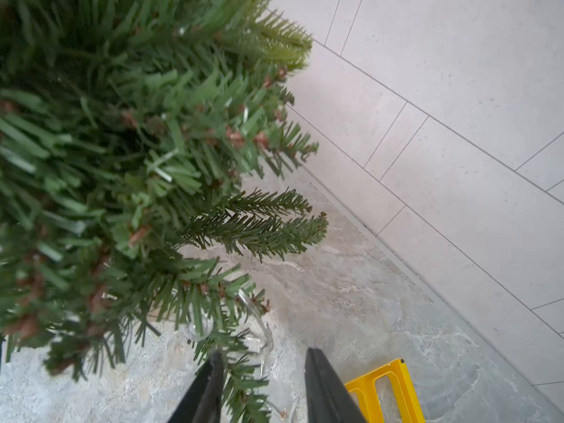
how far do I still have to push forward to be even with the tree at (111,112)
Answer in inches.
Around 0.3 inches.
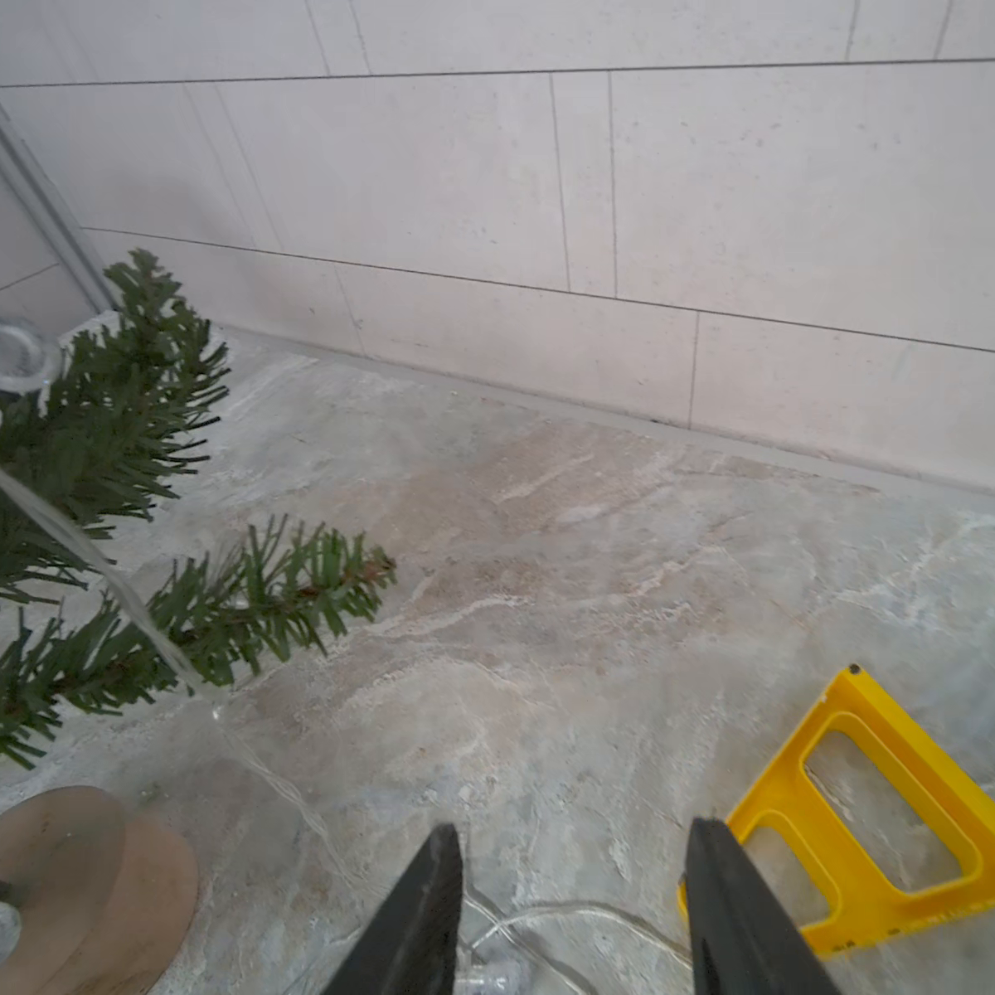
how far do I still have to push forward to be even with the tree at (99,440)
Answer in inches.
Around 4.0 inches.
